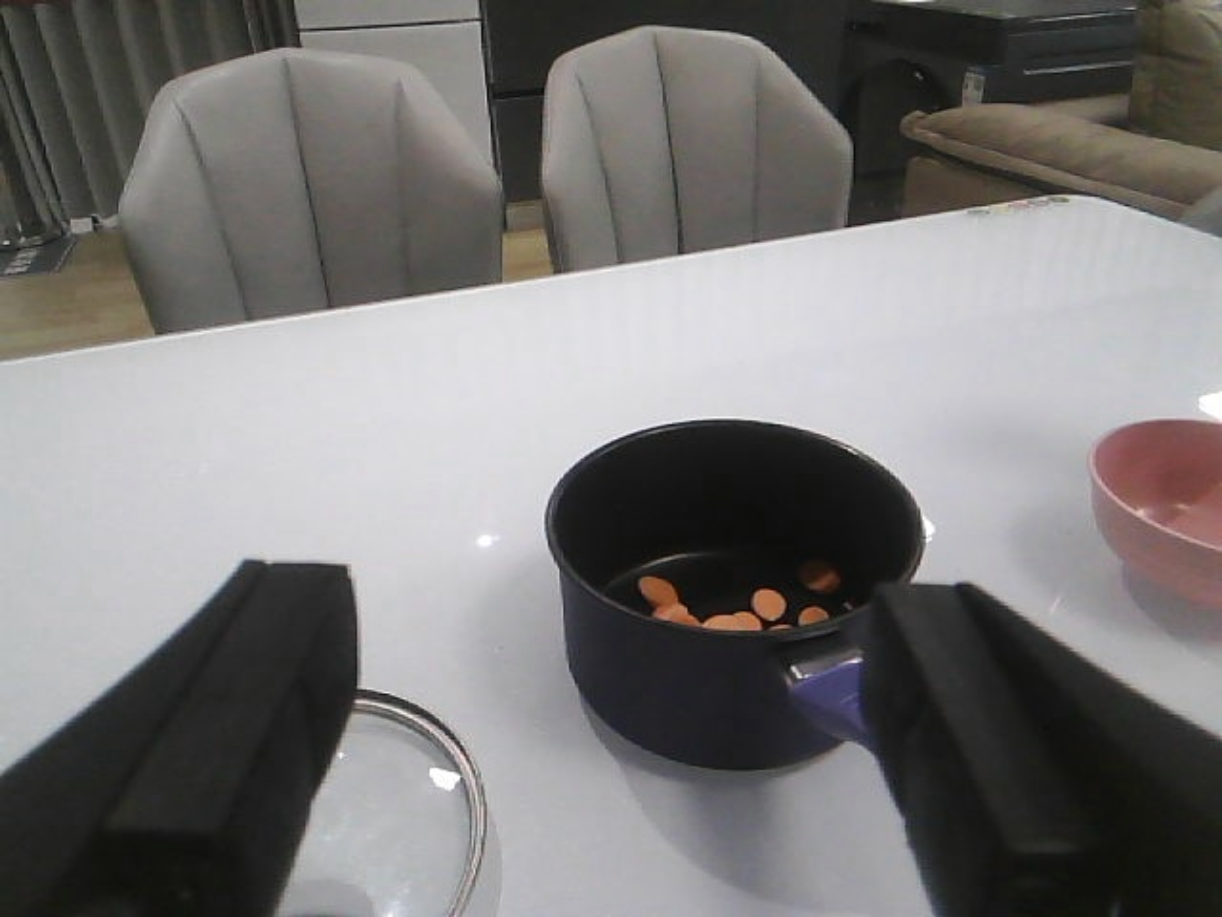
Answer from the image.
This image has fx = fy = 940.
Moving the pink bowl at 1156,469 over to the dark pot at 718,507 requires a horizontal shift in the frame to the left.
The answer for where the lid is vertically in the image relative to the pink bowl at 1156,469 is down.
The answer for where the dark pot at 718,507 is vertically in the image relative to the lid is up.
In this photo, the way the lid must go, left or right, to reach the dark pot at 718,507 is right.
